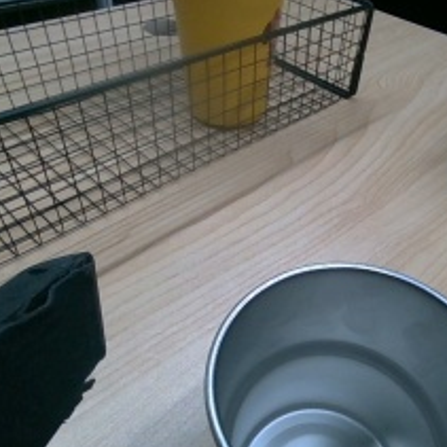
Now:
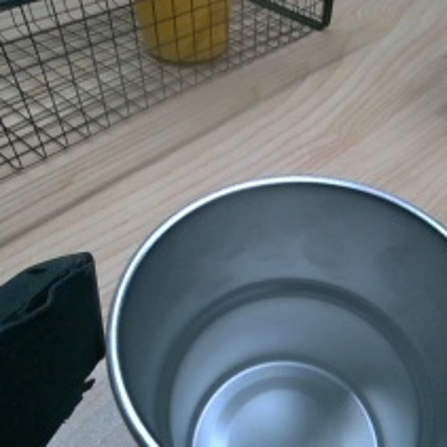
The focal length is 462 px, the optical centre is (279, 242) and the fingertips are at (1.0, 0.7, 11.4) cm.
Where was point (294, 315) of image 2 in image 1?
[332, 371]
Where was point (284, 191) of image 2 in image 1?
[332, 274]
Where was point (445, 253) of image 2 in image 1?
out of view
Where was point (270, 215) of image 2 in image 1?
[319, 292]
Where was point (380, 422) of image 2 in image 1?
out of view
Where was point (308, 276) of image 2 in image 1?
[345, 339]
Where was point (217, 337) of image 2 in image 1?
[267, 386]
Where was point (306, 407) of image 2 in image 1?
out of view
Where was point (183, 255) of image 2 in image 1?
[250, 323]
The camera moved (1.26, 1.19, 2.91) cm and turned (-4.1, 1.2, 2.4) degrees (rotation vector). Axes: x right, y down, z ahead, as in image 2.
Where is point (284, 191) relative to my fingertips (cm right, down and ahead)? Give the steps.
In image 1: (332, 274)
Lens distortion: small
Without the rotation = (332, 274) rotated by (4.1, -1.2, -2.4) degrees = (323, 239)
Shift in y = 239 - 191 = 48 px
Pixels from centre = 239 - 242 = -3 px
Depth = (focal length * move down - pixels from centre * move ahead) / shift = (462 * 1.19 - (-3) * 2.91) / 48 = (549.78 - (-8.73)) / 48 = 558.51 / 48 = 11.6 cm
Right of the camera = (x - centre x) * depth / focal length = (284 - 279) * 11.6 / 462 = 0.1 cm
Down from the camera = (y - centre y) * depth / focal length = (191 - 242) * 11.6 / 462 = -1.3 cm
From the fingertips = (right, down, depth) - fingertips = (0.1, -1.3, 11.6) - (1.0, 0.7, 11.4) = (-0.9, -2.0, 0.2) cm
Would the fingertips close on that exact spot? no
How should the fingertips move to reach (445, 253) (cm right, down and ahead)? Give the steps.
In image 1: out of view, so can't triangulate
Estimated depth: about 10.8 cm
Right of the camera = (x - centre x) * depth / focal length = (445 - 279) * 10.8 / 462 = 3.9 cm
Down from the camera = (y - centre y) * depth / focal length = (253 - 242) * 10.8 / 462 = 0.3 cm
From the fingertips = (right, down, depth) - fingertips = (3.9, 0.3, 10.8) - (1.0, 0.7, 11.4) = (2.9, -0.4, -0.6) cm
Would the fingertips close on that exact spot? maybe
